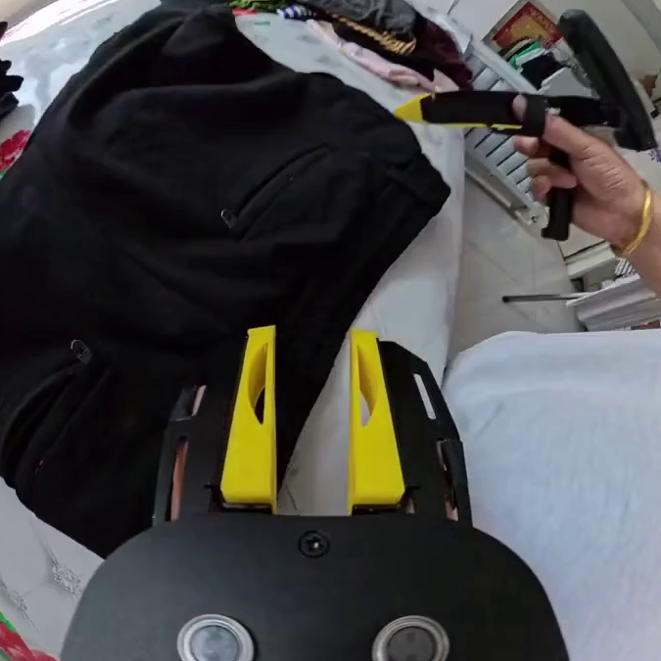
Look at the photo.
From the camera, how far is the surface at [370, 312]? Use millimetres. 221 mm
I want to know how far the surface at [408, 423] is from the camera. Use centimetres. 8.0 cm
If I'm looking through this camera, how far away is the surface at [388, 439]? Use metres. 0.075 m
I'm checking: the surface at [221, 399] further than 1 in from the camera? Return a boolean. true
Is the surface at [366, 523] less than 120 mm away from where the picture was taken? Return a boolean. true
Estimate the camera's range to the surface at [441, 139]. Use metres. 0.380 m
